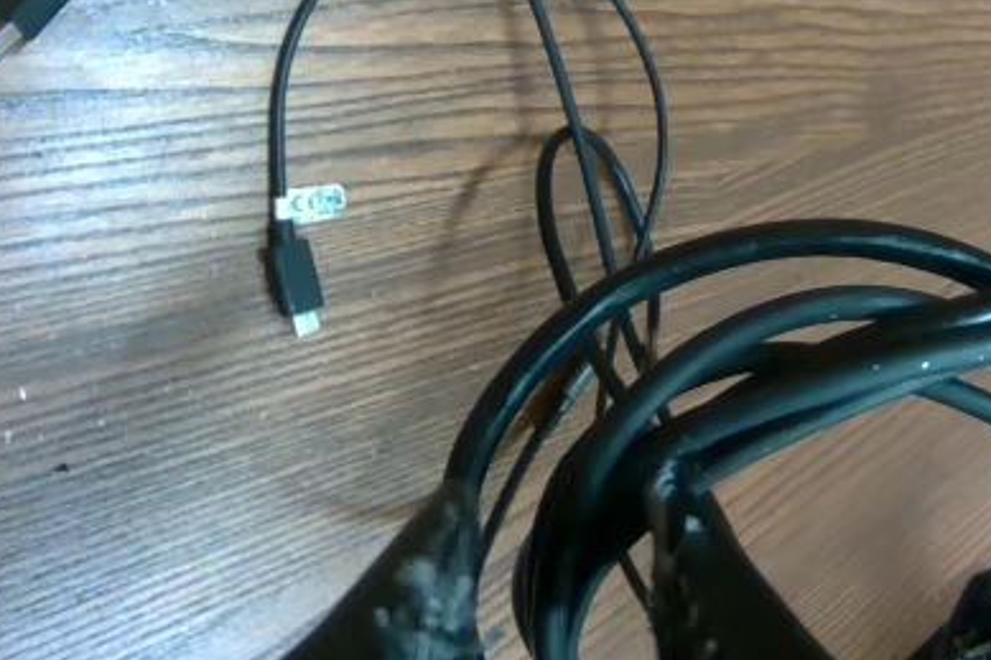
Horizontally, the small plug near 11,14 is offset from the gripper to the left.
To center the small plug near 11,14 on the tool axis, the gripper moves 0.13 metres to the left and 0.03 metres up.
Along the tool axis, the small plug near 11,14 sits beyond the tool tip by 0.13 metres.
